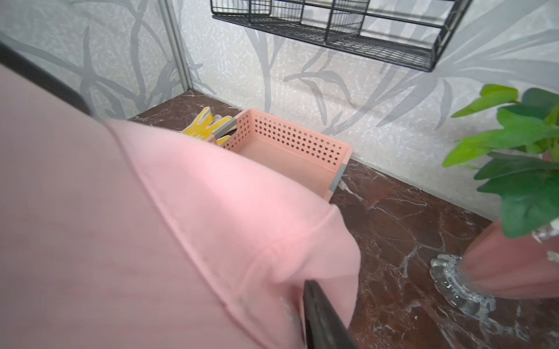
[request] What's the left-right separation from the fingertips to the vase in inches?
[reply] The side offset from the fingertips to the vase works out to 11 in right.
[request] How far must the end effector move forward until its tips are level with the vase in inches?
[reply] In the pointing direction, the distance still to close between the jaws and the vase is 4 in.
